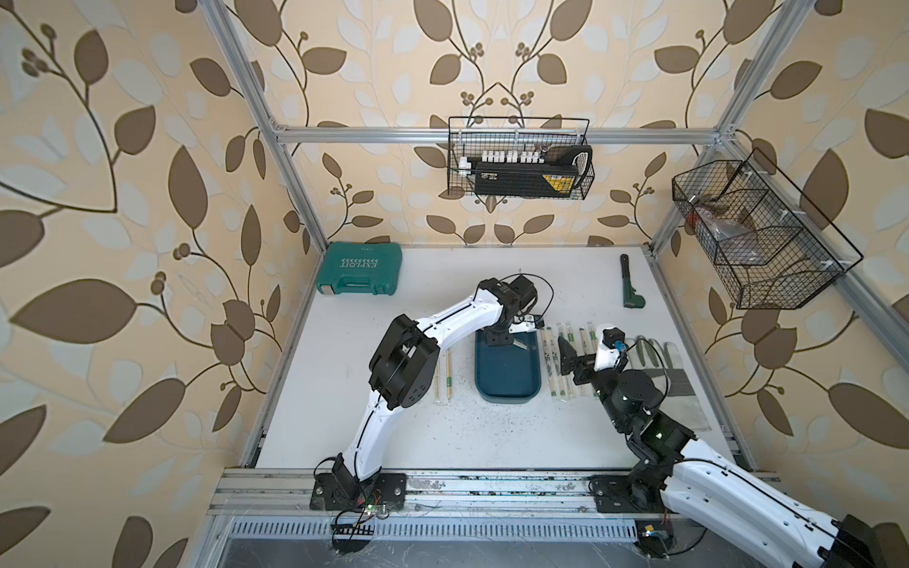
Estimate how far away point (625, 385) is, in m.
0.581
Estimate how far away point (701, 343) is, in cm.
104.0
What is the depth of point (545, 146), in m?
0.940
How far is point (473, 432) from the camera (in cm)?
84.0
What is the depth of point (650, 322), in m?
1.045
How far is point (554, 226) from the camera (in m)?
1.192
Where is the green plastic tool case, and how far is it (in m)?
(373, 268), 1.110 m
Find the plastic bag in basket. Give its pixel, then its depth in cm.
(721, 227), 74.6 cm
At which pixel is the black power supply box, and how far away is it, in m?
(493, 179), 0.850 m
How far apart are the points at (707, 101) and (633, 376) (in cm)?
75.1
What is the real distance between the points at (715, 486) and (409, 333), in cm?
51.6
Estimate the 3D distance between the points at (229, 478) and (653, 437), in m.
0.894
